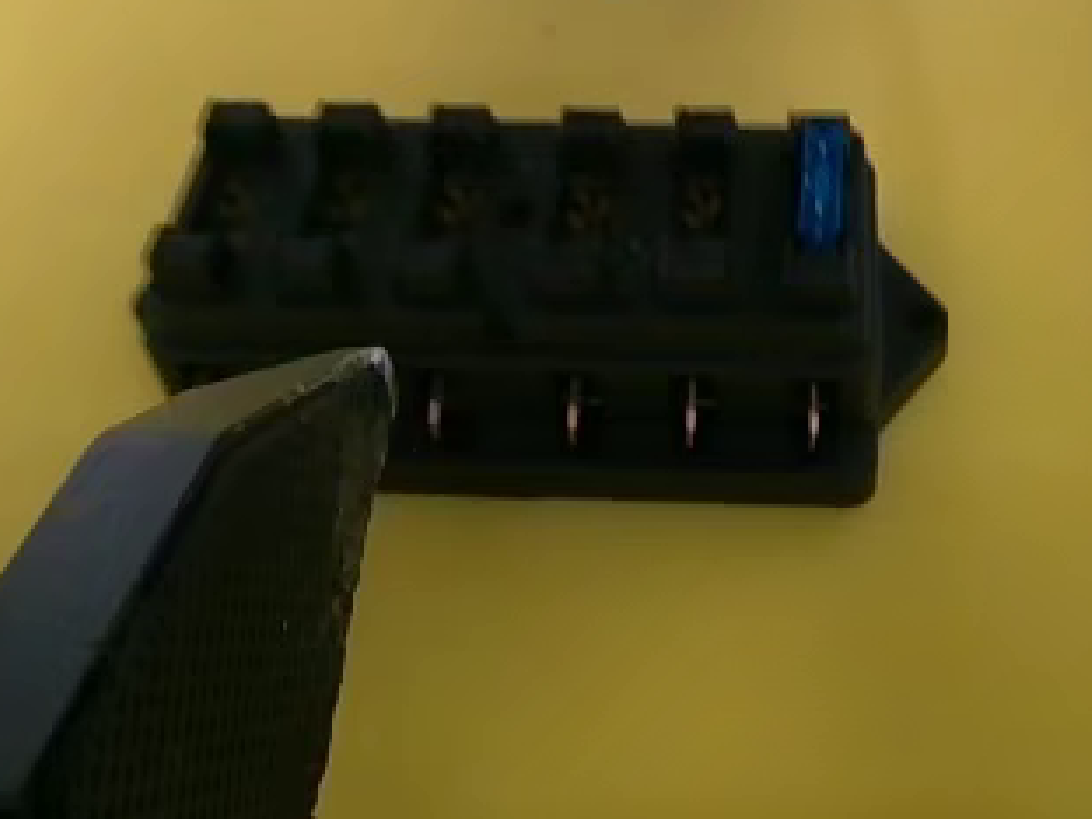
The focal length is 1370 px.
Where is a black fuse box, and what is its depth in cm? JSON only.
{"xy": [621, 309], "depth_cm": 15.7}
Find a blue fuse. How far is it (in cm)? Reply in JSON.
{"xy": [820, 187], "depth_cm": 15.5}
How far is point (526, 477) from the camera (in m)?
0.163
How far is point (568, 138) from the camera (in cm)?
16.4
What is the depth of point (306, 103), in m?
0.209
